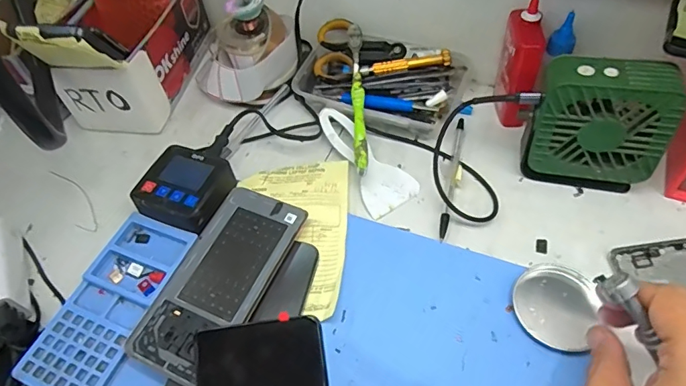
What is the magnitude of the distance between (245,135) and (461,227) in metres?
0.232

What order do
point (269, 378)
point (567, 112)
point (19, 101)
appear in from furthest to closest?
point (567, 112), point (19, 101), point (269, 378)

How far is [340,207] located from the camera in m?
0.428

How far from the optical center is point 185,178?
1.380 feet

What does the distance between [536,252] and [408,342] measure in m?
0.134

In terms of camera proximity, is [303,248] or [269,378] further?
[303,248]

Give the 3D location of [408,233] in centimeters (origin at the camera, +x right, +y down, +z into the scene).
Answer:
(5.6, 3.5, 41.6)

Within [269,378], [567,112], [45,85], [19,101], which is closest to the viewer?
[269,378]

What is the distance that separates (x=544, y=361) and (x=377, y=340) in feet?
0.378

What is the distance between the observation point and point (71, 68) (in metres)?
0.434

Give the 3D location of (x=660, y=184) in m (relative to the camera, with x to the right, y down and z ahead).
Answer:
(0.280, -0.008, 0.433)

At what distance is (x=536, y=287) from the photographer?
37.2cm

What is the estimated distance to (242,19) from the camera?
0.483 meters

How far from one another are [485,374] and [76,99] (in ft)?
1.477

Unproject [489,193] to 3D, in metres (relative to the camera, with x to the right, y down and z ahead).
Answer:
(0.130, 0.000, 0.433)

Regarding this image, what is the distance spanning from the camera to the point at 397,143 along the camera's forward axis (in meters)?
0.482

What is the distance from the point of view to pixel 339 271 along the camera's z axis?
1.270 feet

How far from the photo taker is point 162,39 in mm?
484

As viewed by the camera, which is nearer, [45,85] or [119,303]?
[119,303]

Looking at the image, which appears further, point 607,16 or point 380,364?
point 607,16

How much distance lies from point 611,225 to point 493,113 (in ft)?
0.500

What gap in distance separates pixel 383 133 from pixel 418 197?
8.7 cm

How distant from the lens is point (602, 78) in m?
0.358
